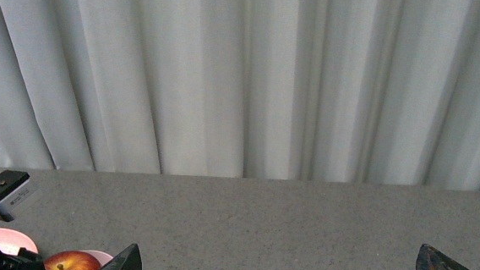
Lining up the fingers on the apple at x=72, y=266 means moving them 220 mm to the left and 230 mm down.
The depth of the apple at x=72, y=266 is 409 mm.
